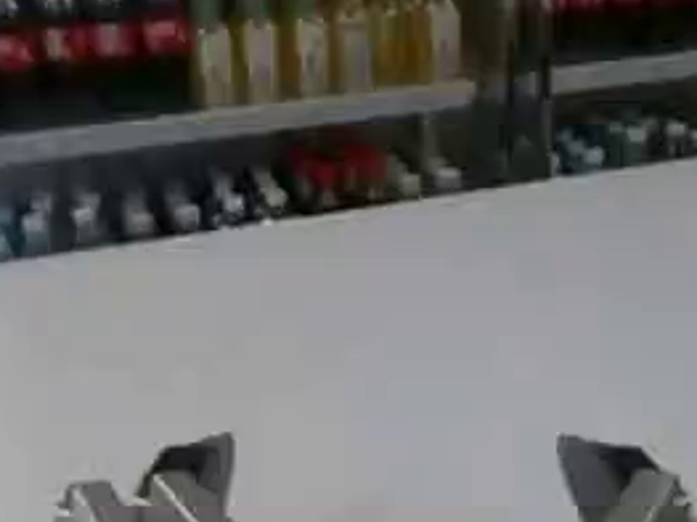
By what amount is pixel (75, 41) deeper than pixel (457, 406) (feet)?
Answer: 2.9 feet
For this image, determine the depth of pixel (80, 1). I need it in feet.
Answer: 4.1 feet
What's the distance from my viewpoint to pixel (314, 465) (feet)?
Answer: 1.1 feet
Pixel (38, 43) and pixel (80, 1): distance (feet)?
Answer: 0.3 feet
